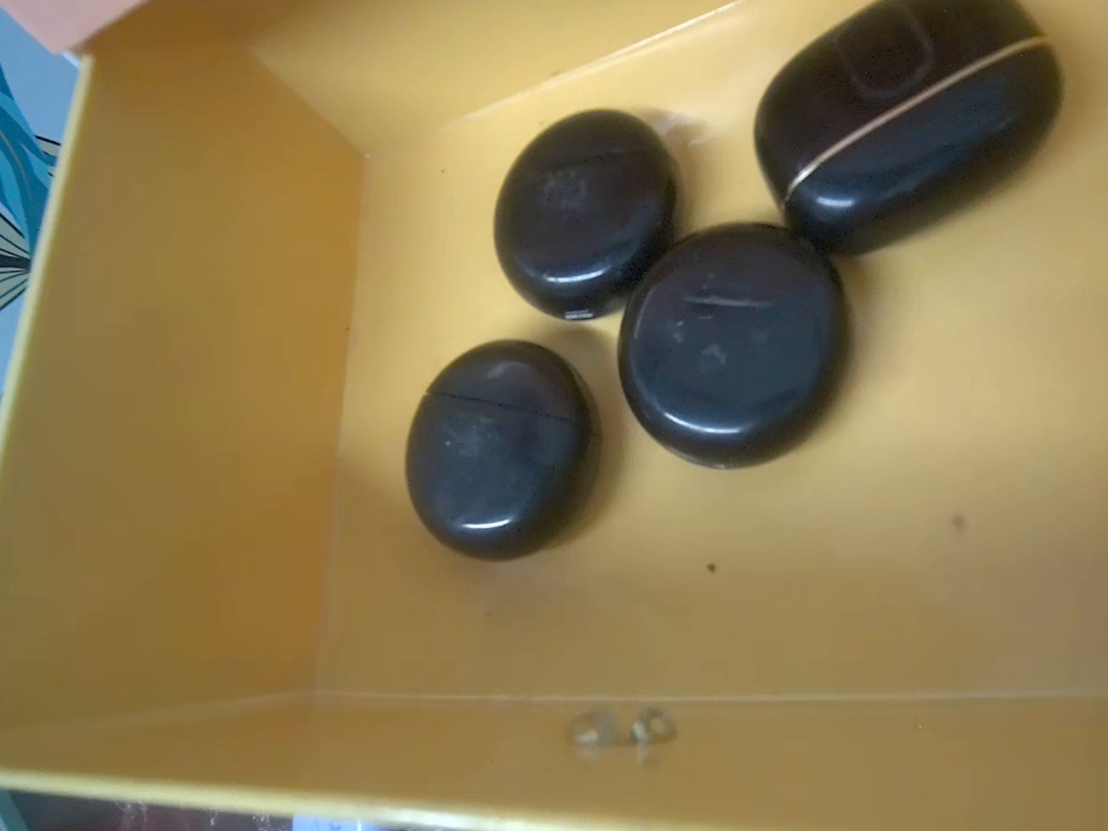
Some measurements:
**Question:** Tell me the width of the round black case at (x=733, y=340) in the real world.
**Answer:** About 4.4 centimetres

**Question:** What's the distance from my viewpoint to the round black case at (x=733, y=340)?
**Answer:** About 11.1 centimetres

